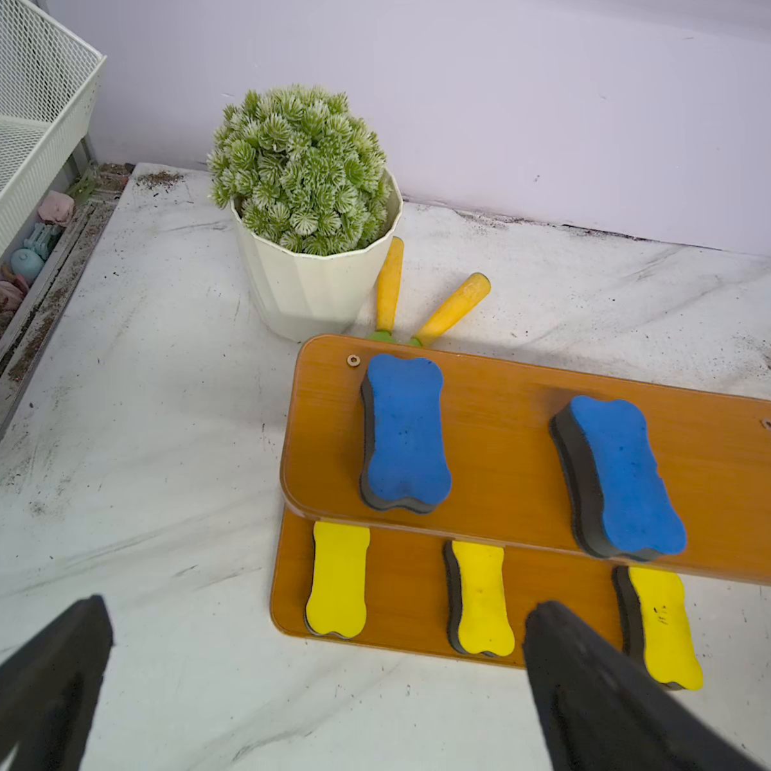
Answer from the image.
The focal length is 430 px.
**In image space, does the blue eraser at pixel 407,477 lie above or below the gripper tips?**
above

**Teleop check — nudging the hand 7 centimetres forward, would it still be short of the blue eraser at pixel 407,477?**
yes

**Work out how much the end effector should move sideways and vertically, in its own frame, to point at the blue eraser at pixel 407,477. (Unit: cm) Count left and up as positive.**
[-3.7, -3.2]

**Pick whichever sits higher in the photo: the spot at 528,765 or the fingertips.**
the fingertips

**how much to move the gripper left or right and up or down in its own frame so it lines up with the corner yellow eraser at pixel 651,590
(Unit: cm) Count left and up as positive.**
[-23.3, -17.4]

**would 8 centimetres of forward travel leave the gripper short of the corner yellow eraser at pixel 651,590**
yes

